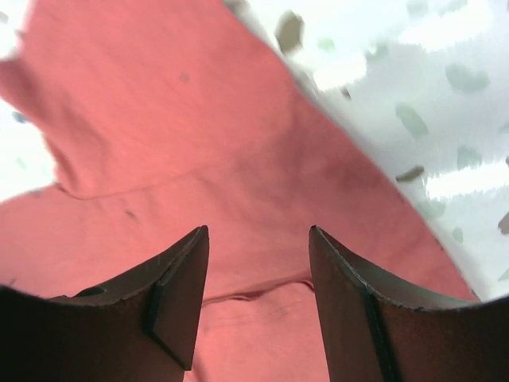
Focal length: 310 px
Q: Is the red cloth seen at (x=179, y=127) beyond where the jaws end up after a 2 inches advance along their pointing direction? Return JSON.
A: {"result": true}
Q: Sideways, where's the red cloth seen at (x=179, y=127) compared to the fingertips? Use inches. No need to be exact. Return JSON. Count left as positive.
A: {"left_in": 2}
